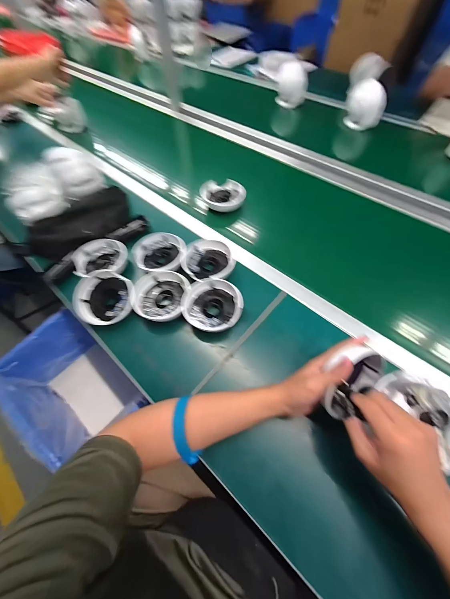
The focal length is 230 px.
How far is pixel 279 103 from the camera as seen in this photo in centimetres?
100.4

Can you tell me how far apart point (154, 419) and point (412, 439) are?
349mm

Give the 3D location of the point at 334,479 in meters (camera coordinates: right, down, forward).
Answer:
(0.165, 0.271, 0.343)

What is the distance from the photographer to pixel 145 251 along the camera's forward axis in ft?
1.870

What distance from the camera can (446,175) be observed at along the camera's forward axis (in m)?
0.792

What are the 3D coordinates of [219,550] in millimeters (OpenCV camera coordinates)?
(-9, 407, 369)

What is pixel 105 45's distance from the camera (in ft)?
5.992

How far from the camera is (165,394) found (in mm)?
426

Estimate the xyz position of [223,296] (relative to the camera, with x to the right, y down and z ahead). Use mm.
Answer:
(-2, -6, 497)

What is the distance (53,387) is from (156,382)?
22.49 inches

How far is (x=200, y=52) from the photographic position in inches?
61.78

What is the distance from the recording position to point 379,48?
4.929 ft

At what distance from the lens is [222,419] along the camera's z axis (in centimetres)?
34.1

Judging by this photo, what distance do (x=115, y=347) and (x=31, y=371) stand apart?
438 millimetres

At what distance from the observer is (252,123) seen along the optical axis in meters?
1.140

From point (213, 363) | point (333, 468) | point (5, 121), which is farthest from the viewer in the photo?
point (5, 121)

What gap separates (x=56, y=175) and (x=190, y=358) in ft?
2.100

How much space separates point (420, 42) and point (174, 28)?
1.691 meters

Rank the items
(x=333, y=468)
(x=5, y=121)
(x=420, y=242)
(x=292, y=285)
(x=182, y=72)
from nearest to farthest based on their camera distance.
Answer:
1. (x=333, y=468)
2. (x=292, y=285)
3. (x=420, y=242)
4. (x=5, y=121)
5. (x=182, y=72)

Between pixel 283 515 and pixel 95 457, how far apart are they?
28.2 cm

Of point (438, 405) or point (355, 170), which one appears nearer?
point (438, 405)

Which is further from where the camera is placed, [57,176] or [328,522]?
[57,176]

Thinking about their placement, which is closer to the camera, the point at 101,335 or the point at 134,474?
the point at 134,474
